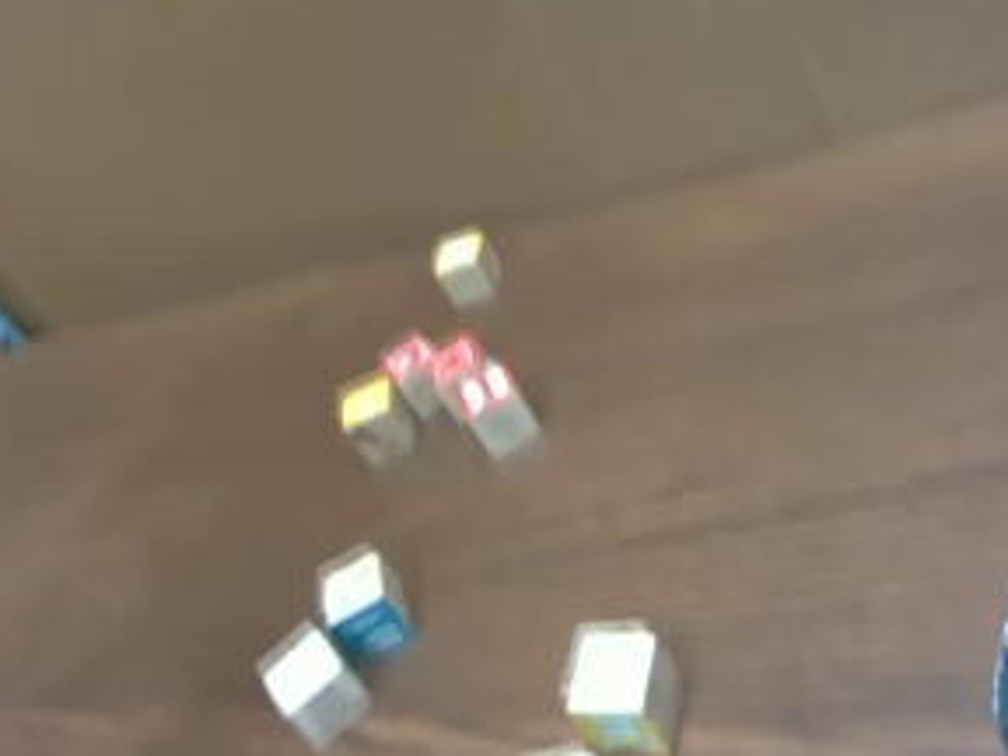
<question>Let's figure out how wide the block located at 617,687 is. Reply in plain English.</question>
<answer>The span of the block located at 617,687 from edge to edge is 4.2 centimeters.</answer>
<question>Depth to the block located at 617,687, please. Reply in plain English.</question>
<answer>The range from the camera to the block located at 617,687 is 40.2 centimeters.</answer>
